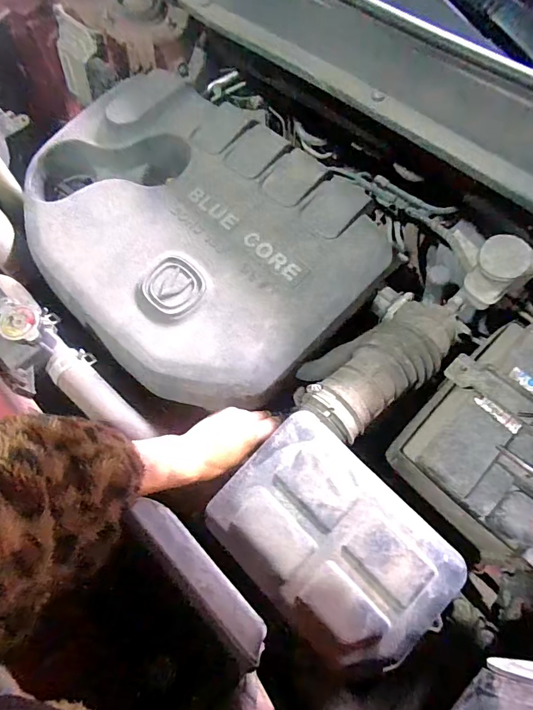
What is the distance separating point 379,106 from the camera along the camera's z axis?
1.688 feet

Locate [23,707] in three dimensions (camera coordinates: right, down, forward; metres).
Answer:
(-0.101, 0.146, 0.173)

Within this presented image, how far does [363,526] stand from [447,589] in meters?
0.09

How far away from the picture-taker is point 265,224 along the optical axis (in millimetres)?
543

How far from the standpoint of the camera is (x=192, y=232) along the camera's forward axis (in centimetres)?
55.7

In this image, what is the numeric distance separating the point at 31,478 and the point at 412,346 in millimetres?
398

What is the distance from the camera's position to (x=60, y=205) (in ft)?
1.95

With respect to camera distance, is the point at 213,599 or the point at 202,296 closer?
the point at 213,599

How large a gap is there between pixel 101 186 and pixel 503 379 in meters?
0.59

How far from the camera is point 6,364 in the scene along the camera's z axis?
0.49 m

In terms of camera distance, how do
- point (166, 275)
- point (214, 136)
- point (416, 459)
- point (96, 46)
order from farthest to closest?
point (96, 46)
point (214, 136)
point (166, 275)
point (416, 459)

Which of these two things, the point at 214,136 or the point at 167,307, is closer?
the point at 167,307

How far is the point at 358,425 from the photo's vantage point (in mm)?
471

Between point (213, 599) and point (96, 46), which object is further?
point (96, 46)

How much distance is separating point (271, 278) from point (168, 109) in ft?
1.11

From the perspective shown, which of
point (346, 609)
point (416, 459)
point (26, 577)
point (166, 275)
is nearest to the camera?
point (26, 577)

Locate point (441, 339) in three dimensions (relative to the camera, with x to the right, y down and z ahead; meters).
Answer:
(0.218, -0.019, 0.519)

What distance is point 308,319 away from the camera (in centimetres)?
51.2

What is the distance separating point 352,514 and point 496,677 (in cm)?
18.2

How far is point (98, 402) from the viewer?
502 mm

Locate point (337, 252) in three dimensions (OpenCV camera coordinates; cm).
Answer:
(8.9, -12.8, 52.1)

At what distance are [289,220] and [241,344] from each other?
0.18 meters

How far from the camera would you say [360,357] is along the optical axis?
20.52 inches
